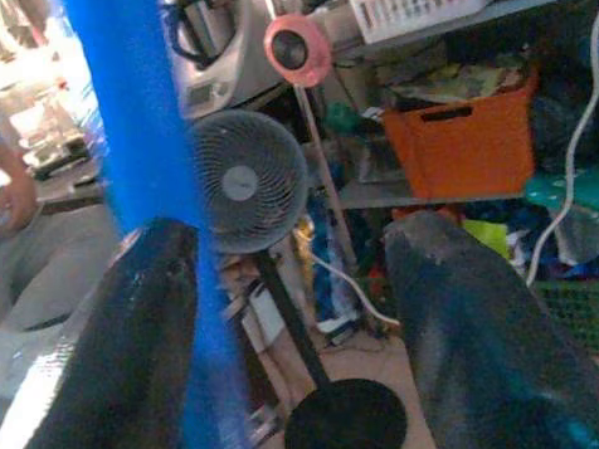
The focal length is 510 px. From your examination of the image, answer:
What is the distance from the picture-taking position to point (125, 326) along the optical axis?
67 millimetres

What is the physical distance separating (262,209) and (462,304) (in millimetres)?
859

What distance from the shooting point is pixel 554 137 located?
0.951 metres

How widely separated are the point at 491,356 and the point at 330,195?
1236mm

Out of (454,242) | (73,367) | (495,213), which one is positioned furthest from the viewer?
(495,213)

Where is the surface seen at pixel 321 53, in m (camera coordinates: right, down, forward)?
(0.044, -0.347, 1.020)

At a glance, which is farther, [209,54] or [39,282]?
[209,54]

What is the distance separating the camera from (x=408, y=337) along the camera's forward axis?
0.088 meters

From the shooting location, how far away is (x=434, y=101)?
102.5 centimetres

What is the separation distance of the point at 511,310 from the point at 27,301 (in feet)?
3.441

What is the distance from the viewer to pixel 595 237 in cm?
98.6

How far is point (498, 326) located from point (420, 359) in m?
0.019

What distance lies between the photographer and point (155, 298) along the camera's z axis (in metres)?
0.074

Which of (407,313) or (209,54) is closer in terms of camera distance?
(407,313)

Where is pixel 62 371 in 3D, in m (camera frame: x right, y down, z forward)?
(-0.029, 0.018, 0.061)

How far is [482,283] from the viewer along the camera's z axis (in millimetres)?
71

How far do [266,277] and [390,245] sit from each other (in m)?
0.992

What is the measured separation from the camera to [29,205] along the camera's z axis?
115.5 cm

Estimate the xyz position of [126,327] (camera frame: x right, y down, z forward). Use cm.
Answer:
(-2.3, 1.4, 6.7)

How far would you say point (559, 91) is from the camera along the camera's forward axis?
3.063ft

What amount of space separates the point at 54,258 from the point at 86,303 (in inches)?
42.10

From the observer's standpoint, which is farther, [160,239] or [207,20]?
[207,20]

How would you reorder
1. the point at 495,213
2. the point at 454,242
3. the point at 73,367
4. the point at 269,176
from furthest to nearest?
the point at 495,213 > the point at 269,176 > the point at 454,242 > the point at 73,367
